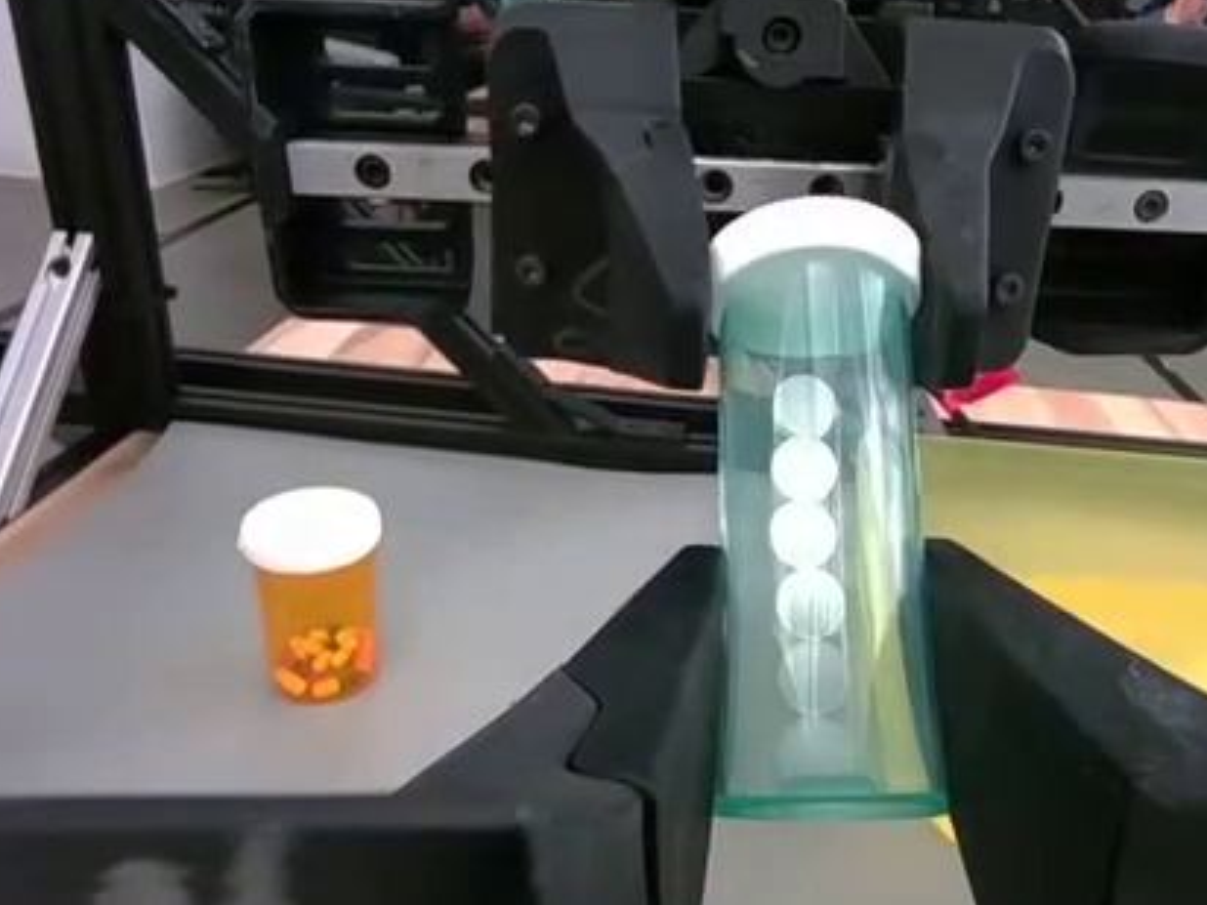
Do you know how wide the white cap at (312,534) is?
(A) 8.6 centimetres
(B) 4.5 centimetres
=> (B) 4.5 centimetres
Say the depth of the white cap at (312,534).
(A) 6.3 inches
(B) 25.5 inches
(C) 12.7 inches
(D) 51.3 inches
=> (C) 12.7 inches
